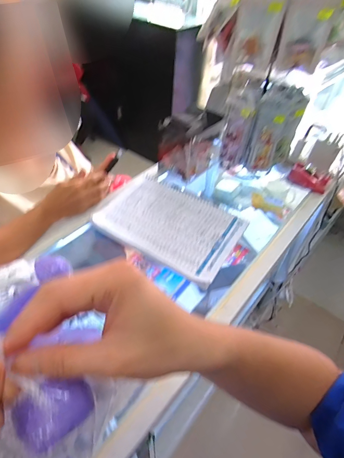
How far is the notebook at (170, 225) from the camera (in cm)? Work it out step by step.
Opposite edges: (116, 195), (228, 256)
Actual size ≈ 28.0 cm
Apparent size = √((228 - 116)² + (256 - 195)²) = 128 px
Focal length ≈ 290 px
Depth = focal length · actual size / apparent size = 290 · 28.0 / 128 = 63.4 cm
